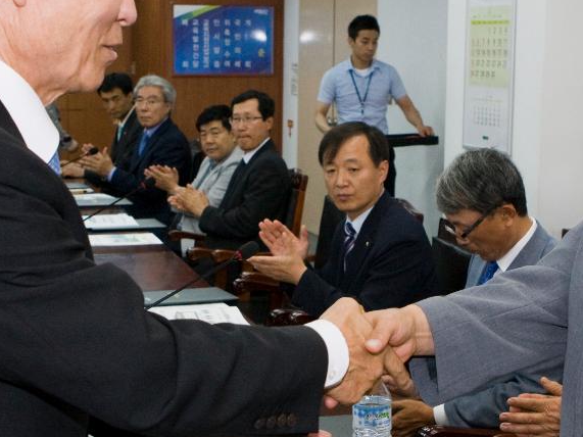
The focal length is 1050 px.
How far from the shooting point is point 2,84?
1.15 metres

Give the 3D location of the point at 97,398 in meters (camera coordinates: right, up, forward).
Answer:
(-0.20, -0.18, 1.09)

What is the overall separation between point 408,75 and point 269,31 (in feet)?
10.3

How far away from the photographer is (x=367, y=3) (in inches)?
335

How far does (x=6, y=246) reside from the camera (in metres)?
1.03

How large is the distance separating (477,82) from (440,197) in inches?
94.9

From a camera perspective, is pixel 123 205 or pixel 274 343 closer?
pixel 274 343

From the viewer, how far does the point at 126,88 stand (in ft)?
25.9

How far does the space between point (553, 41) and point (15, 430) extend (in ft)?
13.2

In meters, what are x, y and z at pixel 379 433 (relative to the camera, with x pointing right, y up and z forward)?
(0.17, -0.42, 2.04)

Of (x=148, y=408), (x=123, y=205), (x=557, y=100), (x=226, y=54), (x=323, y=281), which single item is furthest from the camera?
(x=226, y=54)

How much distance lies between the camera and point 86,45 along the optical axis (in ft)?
3.99

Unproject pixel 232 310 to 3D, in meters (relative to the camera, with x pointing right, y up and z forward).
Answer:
(-0.18, -0.29, 3.32)

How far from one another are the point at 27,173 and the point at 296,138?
361 inches

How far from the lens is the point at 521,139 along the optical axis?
491cm

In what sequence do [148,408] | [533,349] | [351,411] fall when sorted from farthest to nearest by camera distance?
[351,411], [533,349], [148,408]

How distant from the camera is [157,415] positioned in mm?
1132

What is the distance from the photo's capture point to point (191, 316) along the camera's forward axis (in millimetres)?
3192

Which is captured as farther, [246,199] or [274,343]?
[246,199]

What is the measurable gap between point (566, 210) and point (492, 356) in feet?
11.0

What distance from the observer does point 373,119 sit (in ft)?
23.6

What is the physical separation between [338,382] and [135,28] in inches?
419

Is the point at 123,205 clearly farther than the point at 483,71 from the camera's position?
Yes
